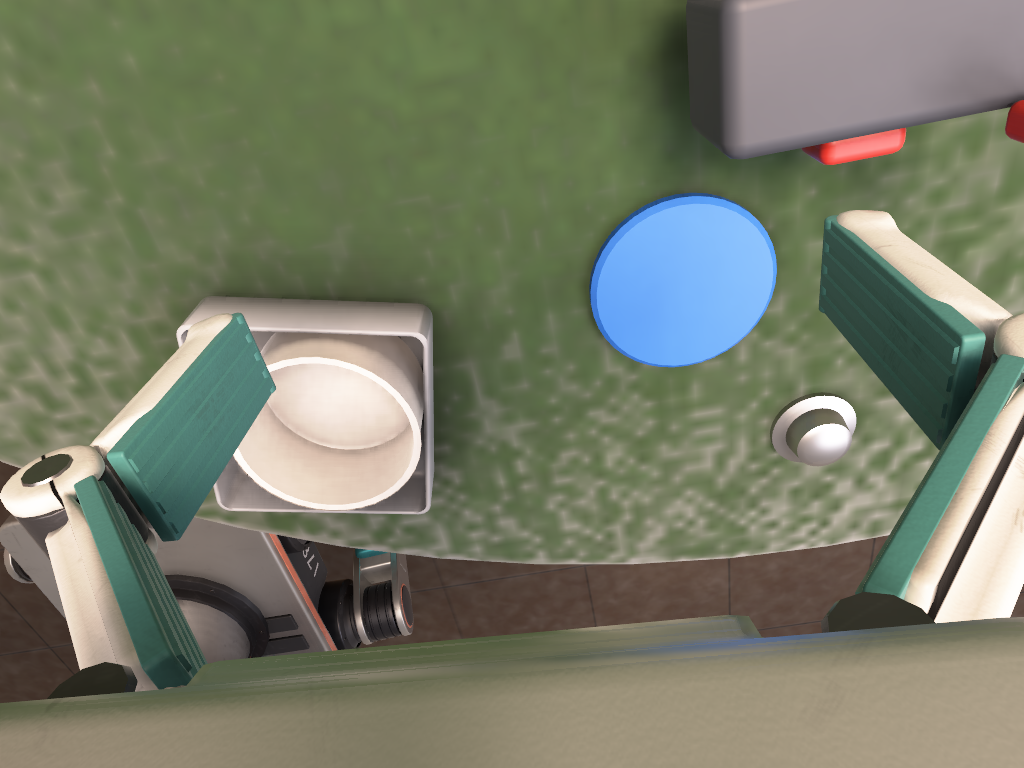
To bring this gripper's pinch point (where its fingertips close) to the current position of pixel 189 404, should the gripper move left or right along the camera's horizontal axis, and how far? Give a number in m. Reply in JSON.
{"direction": "left", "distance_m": 0.074}

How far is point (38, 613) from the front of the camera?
65.54 inches

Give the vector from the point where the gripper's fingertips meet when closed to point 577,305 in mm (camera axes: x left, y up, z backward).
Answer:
(-34, 26, -214)

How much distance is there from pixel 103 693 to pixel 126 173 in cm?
34.3

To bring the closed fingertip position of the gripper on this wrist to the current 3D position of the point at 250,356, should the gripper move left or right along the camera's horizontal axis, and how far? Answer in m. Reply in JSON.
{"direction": "left", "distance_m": 0.071}

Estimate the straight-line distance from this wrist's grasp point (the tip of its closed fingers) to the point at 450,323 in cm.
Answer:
22.2

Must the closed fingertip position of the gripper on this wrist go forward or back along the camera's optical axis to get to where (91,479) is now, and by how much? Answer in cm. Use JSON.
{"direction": "back", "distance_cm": 5.1}

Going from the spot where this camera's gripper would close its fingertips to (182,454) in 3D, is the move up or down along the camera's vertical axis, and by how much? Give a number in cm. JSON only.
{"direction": "down", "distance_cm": 3.4}

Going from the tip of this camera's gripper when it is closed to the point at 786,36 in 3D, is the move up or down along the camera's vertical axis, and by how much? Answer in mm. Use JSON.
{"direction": "up", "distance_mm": 101}

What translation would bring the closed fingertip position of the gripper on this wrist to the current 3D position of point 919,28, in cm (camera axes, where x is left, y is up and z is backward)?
(-13.8, 10.4, -6.1)

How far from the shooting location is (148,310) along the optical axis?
1.243 ft

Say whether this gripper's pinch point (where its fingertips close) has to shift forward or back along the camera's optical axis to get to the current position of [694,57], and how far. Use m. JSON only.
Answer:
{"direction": "forward", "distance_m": 0.101}

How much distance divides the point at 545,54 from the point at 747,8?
0.111 meters

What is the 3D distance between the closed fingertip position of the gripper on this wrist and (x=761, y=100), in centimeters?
14.1

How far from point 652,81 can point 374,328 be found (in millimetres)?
184

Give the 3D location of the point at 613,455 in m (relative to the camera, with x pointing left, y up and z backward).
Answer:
(-0.068, -0.048, -0.447)

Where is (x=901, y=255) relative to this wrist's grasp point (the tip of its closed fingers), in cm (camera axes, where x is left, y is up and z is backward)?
(-7.3, 0.6, 4.0)

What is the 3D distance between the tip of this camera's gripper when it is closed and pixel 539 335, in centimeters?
22.5

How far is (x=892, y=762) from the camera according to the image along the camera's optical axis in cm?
4.2

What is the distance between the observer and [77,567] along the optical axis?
0.110 m
